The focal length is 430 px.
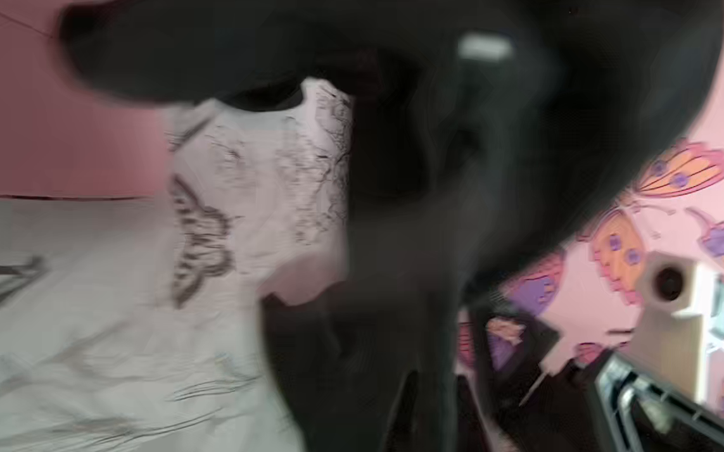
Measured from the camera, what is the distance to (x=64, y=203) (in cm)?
26.8

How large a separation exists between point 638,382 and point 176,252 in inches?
11.10

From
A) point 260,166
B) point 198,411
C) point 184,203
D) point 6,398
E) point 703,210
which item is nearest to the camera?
point 6,398

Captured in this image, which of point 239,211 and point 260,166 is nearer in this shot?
point 239,211

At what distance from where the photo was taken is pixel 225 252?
1.163 ft

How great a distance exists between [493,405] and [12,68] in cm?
28.9

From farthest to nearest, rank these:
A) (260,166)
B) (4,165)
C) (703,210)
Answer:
(703,210) > (260,166) > (4,165)

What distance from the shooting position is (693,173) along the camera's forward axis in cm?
51.3

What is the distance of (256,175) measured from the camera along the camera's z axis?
40.8 cm

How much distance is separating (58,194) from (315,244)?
0.815 feet

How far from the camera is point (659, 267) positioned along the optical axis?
23.9 centimetres

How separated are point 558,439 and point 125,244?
271 millimetres

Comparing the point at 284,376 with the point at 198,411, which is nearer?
the point at 198,411

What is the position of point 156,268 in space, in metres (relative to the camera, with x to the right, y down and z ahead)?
(-0.126, 0.022, 0.305)

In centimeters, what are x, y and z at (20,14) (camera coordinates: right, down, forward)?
(-15.4, -9.2, 21.4)

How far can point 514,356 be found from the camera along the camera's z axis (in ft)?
0.844

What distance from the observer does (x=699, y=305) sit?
0.218 m

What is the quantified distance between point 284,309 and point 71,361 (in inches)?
5.63

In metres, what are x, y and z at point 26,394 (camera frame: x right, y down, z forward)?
(-0.148, 0.068, 0.237)

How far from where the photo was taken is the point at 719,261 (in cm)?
52.9

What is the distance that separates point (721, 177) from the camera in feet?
1.642

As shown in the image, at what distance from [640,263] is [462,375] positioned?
610mm

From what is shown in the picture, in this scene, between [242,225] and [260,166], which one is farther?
[260,166]
